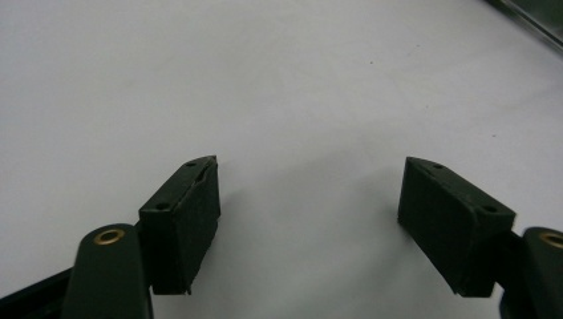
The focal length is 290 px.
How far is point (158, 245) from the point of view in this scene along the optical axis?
72 millimetres

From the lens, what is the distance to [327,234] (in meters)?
0.149

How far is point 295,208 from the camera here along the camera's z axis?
15.4 cm

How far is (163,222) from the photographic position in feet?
0.229

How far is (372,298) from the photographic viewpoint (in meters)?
0.135

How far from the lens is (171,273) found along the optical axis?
75 millimetres

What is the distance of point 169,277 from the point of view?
2.97 inches
